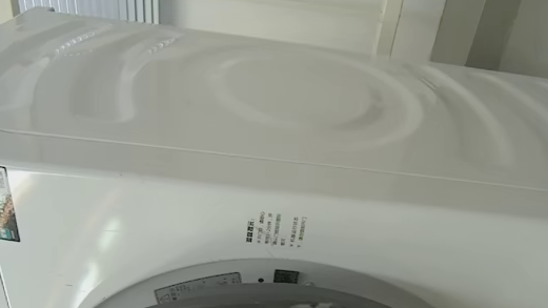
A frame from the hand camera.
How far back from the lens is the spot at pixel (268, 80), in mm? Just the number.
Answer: 590
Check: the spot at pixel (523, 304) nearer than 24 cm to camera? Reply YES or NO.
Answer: NO
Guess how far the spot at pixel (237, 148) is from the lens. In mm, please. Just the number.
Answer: 433
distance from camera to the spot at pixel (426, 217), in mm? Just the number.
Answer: 386
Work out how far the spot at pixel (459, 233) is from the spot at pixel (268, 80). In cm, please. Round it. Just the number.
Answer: 29
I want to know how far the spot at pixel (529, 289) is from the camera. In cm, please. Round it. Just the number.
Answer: 41
